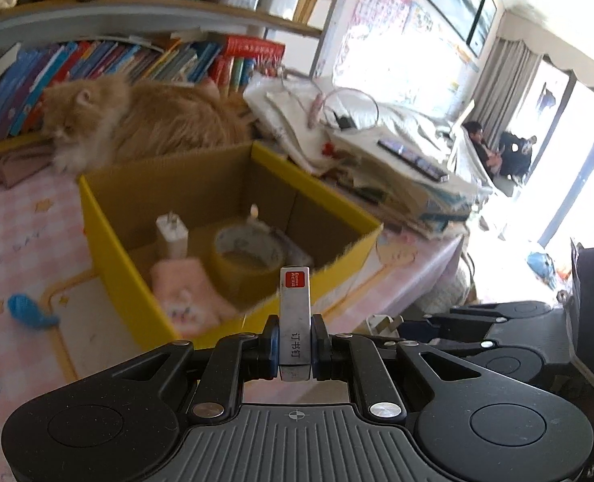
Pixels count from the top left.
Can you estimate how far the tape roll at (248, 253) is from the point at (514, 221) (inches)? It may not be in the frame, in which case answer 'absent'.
149.7

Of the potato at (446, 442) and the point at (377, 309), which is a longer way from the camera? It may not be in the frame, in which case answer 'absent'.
absent

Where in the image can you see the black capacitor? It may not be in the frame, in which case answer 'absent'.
absent

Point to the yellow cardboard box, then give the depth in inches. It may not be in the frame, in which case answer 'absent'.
(127, 261), 7.0 inches

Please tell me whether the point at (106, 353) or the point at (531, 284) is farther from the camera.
point at (531, 284)

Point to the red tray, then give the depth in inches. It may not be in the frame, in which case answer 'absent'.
absent

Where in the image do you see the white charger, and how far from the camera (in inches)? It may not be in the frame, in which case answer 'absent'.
(171, 234), 12.1 inches

